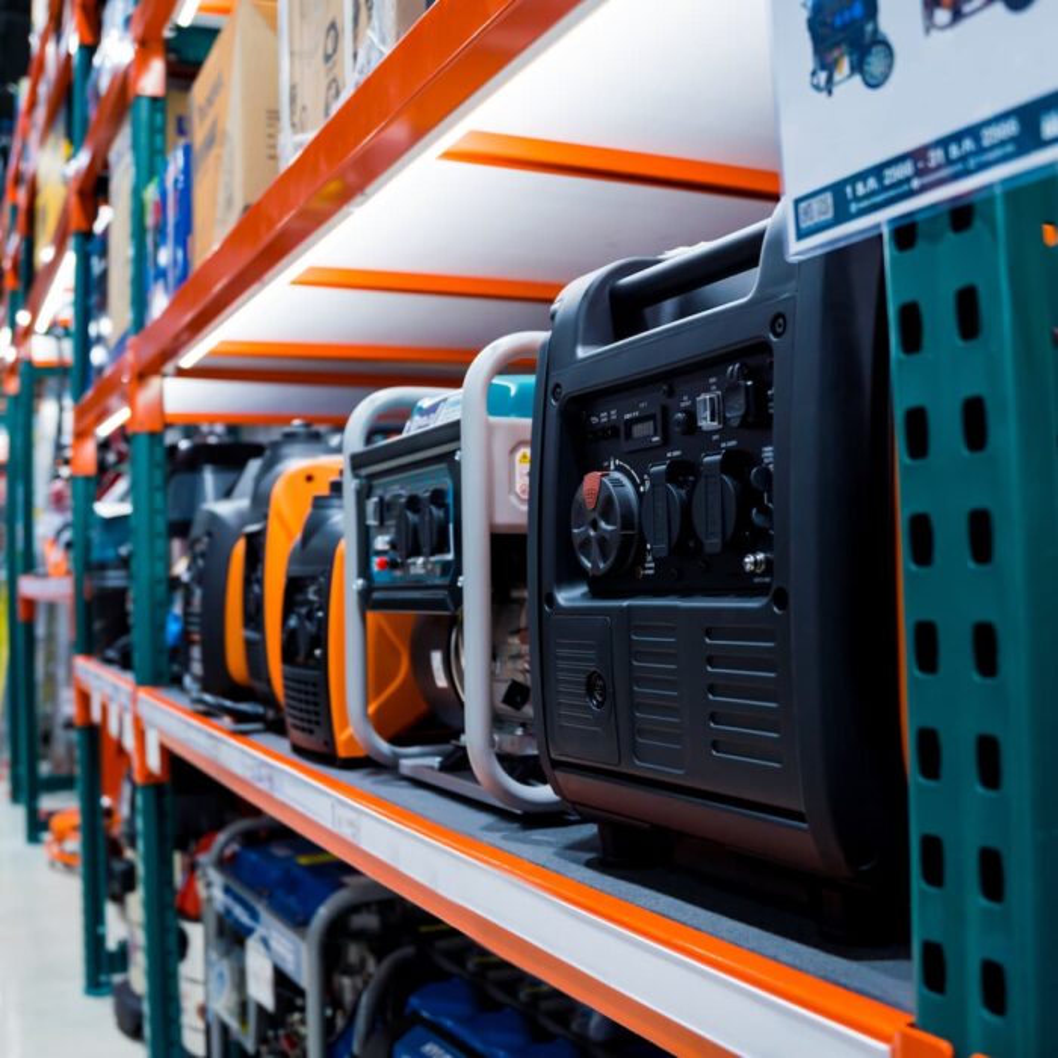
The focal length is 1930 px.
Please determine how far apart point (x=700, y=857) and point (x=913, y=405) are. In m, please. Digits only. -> 0.45
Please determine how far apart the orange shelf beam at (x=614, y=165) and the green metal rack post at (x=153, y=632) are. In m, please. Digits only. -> 1.46
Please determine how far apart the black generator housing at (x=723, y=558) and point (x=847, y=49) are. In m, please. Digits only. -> 0.40
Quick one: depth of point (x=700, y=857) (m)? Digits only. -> 1.56
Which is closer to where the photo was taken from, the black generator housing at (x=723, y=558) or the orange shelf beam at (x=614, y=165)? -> black generator housing
